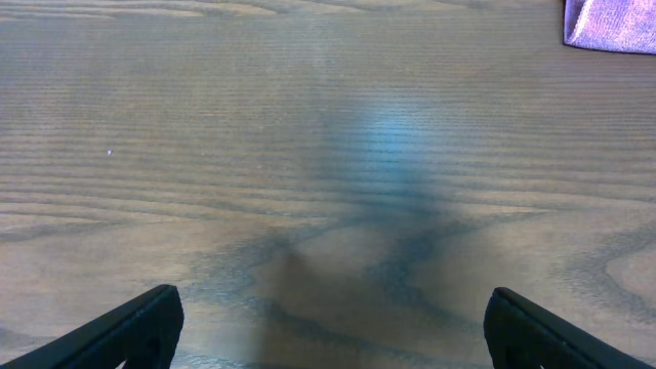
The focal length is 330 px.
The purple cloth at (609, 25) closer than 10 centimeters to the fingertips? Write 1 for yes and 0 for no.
0
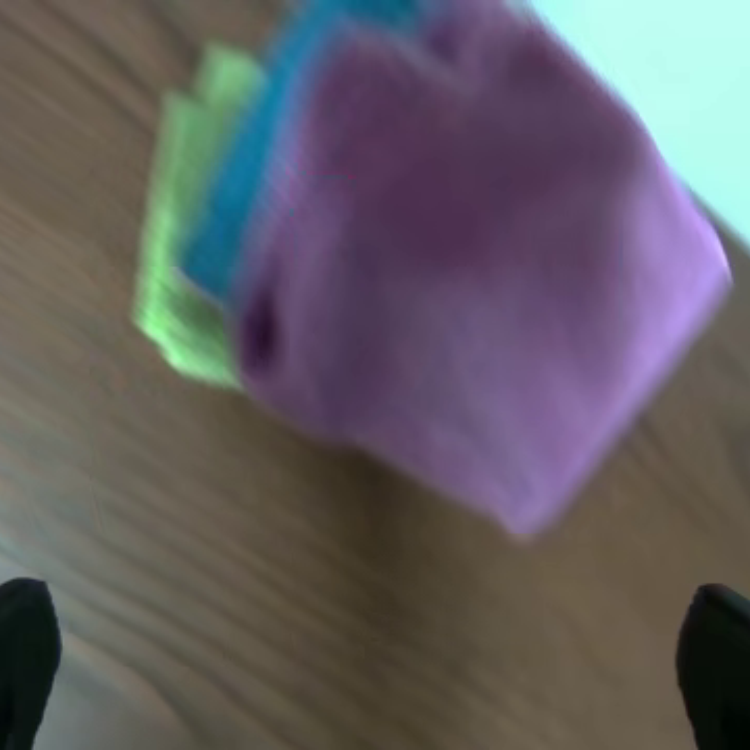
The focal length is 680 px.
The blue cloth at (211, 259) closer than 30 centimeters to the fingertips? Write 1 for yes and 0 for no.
1
